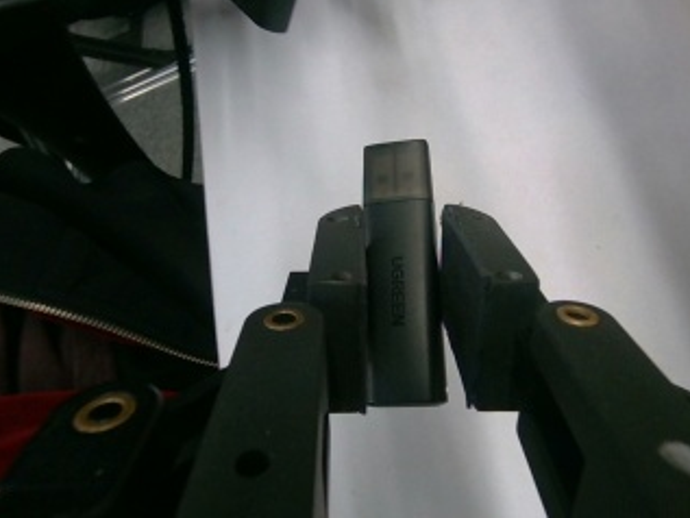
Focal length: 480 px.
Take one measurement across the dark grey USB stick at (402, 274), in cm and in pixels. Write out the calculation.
Physical span ≈ 5.3 cm
Endpoints: (397, 143), (408, 404)
Span in pixels = √((408 - 397)² + (404 - 143)²) = 261 px
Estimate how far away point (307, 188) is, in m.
0.254
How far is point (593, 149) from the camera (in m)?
0.213
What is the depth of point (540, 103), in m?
0.228
